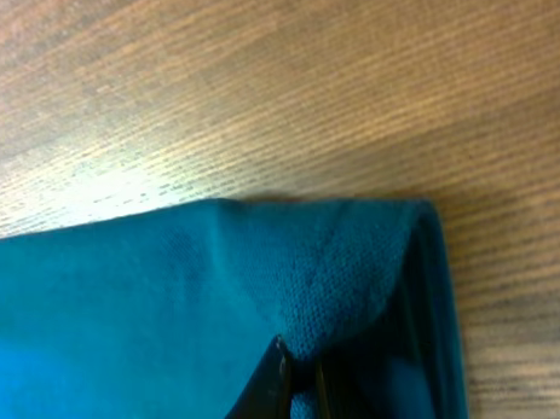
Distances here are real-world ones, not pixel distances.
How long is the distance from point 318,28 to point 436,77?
0.135ft

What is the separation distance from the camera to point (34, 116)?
7.23 inches

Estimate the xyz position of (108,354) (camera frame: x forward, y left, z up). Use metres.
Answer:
(0.152, 0.064, -0.055)

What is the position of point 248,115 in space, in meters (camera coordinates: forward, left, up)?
(0.135, 0.010, 0.032)

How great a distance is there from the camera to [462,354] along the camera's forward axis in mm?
104

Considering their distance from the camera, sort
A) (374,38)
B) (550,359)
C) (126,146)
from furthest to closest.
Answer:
1. (126,146)
2. (374,38)
3. (550,359)

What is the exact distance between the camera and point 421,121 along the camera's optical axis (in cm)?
10.9

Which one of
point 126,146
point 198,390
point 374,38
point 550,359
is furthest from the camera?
point 126,146

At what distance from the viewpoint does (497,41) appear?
101mm

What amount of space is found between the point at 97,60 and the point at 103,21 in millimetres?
16

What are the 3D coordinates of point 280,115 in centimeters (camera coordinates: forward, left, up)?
(13.0, 0.0, 3.1)

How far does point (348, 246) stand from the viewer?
9.2 cm

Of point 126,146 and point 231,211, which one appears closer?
point 231,211

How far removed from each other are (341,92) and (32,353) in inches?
6.34

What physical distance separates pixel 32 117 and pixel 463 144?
0.18 meters

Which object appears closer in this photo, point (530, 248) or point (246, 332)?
point (530, 248)

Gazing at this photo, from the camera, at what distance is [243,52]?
0.14m

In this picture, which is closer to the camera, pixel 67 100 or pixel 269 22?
pixel 269 22

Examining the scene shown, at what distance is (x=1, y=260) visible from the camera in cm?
17.7

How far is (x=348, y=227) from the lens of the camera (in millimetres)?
95

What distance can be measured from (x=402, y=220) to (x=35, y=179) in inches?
6.49

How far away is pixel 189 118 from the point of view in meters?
0.15
